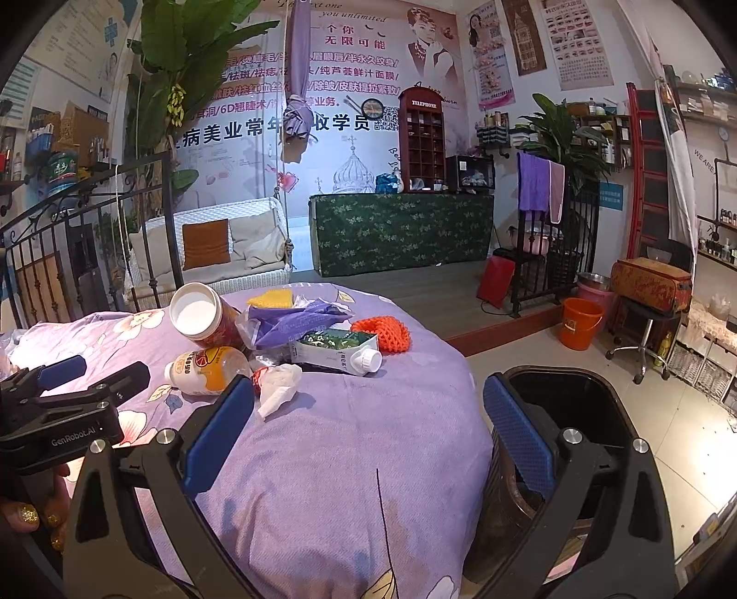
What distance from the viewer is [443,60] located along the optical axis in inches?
101.00

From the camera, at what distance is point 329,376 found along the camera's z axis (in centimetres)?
35.2

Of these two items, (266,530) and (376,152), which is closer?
(266,530)

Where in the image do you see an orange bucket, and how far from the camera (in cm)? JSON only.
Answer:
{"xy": [581, 323], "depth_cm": 137.5}

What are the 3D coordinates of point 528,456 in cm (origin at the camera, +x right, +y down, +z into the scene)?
(4.9, 4.9, 6.9)

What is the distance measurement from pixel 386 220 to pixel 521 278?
4.455ft

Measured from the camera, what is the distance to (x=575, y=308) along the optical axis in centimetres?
153.8

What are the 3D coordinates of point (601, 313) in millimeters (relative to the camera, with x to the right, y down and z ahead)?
(1479, 92, 1375)

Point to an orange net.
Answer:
[385, 334]

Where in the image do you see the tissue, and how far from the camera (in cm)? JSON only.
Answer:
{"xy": [279, 385], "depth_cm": 27.9}

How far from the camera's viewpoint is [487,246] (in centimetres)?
298.4

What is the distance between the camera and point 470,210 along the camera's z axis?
280.4cm

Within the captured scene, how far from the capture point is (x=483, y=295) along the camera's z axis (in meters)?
1.91

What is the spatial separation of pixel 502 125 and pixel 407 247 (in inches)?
69.46

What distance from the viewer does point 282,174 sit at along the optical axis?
8.336 feet

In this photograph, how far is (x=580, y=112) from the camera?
146.3cm

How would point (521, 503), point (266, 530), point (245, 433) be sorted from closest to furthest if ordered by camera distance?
point (266, 530) → point (521, 503) → point (245, 433)

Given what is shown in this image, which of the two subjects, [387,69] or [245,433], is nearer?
[245,433]

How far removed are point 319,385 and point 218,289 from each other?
1.40 meters

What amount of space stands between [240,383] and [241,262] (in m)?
1.84

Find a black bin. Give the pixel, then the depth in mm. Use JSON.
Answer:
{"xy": [571, 415], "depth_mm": 379}
